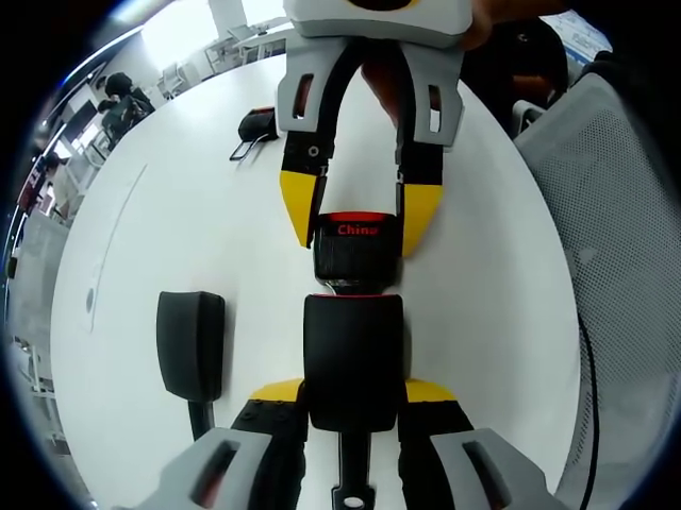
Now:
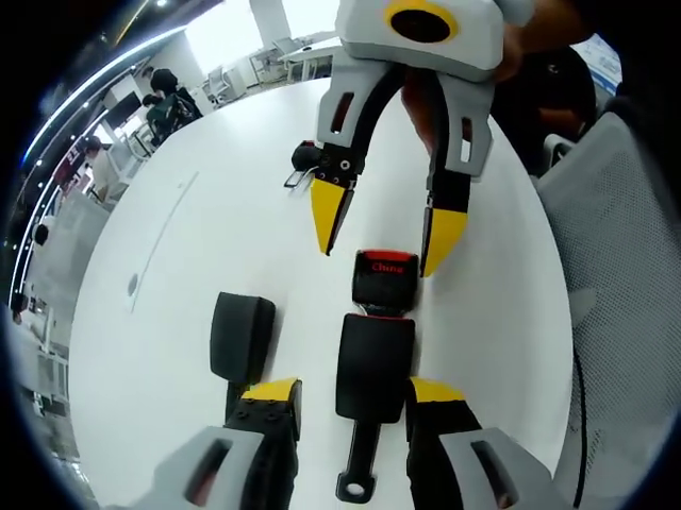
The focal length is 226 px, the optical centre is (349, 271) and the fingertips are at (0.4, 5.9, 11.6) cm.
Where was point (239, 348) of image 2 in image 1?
[187, 357]
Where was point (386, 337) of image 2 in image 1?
[369, 321]
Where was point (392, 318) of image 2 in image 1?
[369, 295]
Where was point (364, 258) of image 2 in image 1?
[327, 221]
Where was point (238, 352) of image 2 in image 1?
[187, 362]
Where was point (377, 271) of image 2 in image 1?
[344, 235]
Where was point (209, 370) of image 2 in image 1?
[163, 386]
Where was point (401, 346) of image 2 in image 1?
[389, 331]
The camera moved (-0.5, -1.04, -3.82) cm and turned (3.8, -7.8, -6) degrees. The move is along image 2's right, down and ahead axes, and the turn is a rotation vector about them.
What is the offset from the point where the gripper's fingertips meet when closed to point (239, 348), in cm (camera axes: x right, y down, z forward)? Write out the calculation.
Match in image 1: (187, 357)
Lens distortion: too large to triangulate
Depth by eye ~ 15.6 cm
Right of the camera ~ -8.7 cm
Down from the camera ~ 6.1 cm
From the fingertips = (right, down, depth) - fingertips = (-8.7, 6.1, 15.6) - (0.4, 5.9, 11.6) = (-9.1, 0.2, 4.0) cm
Between the fingers? no
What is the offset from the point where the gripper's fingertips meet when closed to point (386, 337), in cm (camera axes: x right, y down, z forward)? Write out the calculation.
Match in image 1: (369, 321)
Lens distortion: small
Corrected for the turn = (369, 321) rotated by (-3.8, 7.8, 6) degrees = (395, 342)
Disparity in x = 395 - 386 = 9 px, too small to triangulate
Depth by eye ~ 14.4 cm
Right of the camera ~ 2.5 cm
Down from the camera ~ 4.4 cm
From the fingertips = (right, down, depth) - fingertips = (2.5, 4.4, 14.4) - (0.4, 5.9, 11.6) = (2.1, -1.5, 2.8) cm
Between the fingers? no
